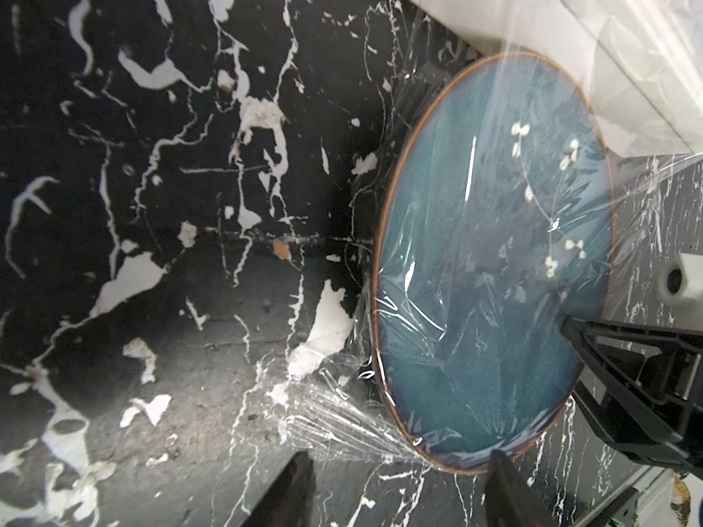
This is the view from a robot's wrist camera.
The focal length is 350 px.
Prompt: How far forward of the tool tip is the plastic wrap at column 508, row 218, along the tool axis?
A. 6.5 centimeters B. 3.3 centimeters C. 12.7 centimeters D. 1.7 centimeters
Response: C

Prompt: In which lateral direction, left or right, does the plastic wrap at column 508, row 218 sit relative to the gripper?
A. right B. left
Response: A

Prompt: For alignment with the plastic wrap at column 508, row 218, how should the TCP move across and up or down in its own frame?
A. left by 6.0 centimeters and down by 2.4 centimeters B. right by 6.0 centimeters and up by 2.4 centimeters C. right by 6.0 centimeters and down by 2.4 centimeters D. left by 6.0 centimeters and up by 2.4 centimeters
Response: B

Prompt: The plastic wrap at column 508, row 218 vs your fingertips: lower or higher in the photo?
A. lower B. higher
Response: B

